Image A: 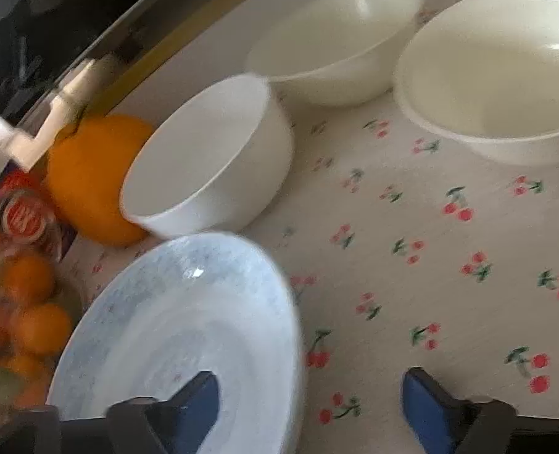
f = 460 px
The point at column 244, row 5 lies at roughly 32.4 cm from the camera.
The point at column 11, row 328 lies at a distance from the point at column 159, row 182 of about 14.6 cm.
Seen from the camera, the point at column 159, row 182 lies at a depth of 28.4 cm.
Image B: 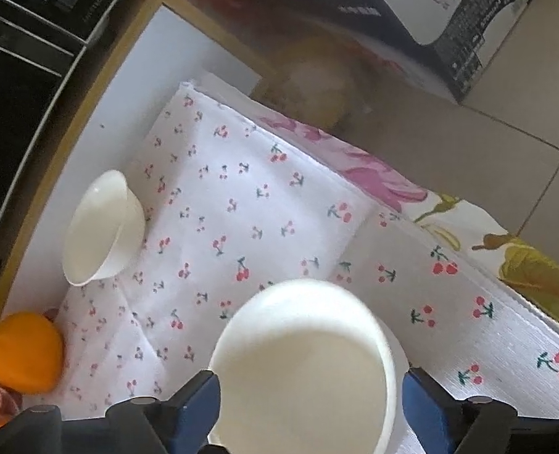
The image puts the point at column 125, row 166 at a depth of 50.0 cm.
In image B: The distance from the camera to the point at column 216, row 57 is 50.4 cm.
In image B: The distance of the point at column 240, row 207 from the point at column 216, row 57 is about 24.5 cm.
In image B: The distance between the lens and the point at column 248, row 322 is 23.8 cm.
